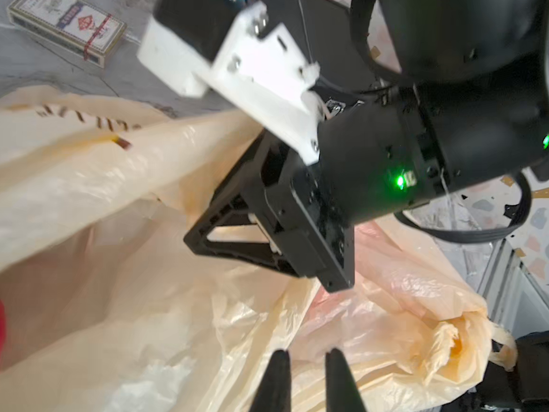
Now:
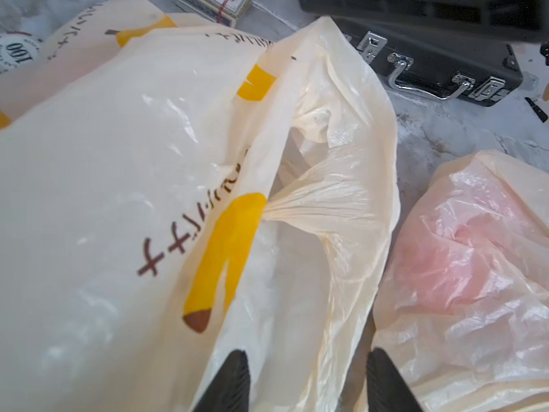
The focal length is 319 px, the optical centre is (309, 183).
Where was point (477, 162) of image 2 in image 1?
hidden
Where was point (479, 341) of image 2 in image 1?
[317, 338]
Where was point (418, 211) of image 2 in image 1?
hidden
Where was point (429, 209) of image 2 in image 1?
hidden
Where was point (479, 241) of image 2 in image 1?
hidden
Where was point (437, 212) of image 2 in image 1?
hidden
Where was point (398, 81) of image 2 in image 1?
hidden
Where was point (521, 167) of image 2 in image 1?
hidden
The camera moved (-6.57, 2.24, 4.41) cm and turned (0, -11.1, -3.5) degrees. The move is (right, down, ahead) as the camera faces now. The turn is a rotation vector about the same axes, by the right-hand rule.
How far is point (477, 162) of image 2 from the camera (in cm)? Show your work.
Same point in image 1: hidden, so can't triangulate
Depth ~ 29.5 cm
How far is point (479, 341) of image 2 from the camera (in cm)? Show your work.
Same point in image 1: (317, 338)
Lens distortion: small, but non-square pixels can throw off triangulation
Depth ~ 21.7 cm
